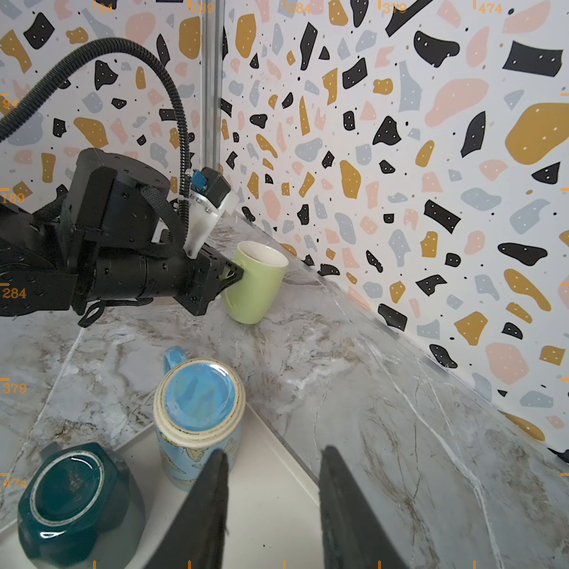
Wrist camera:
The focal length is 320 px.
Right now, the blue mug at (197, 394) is 222 millimeters from the gripper tips.
